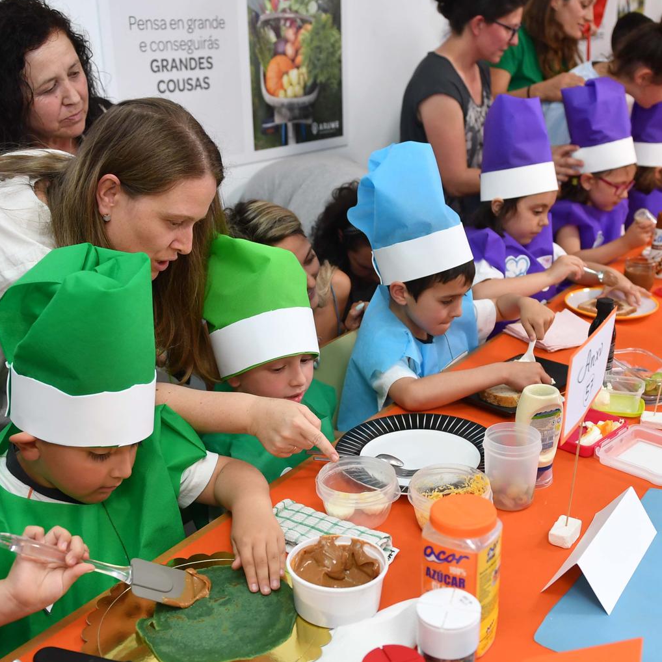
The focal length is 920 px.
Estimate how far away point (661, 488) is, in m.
1.38
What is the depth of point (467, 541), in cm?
95.1
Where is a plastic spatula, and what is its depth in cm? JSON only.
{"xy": [130, 575], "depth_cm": 108.0}
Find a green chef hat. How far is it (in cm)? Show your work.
Pixel: (80, 348)
Edges: (75, 244), (83, 445)
Apparent size = √((83 − 75)² + (445 − 244)²) = 201 px
Actual size ≈ 24.2 cm
Distance = focal length × actual size ÷ apparent size = 920 × 24.2 ÷ 201 = 110.8 cm
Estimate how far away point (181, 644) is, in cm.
104.6
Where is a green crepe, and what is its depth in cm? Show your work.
Pixel: (220, 623)
Edges: (143, 640), (295, 606)
Apparent size = √((295 − 143)² + (640 − 606)²) = 156 px
Actual size ≈ 18.1 cm
Distance = focal length × actual size ÷ apparent size = 920 × 18.1 ÷ 156 = 106.7 cm
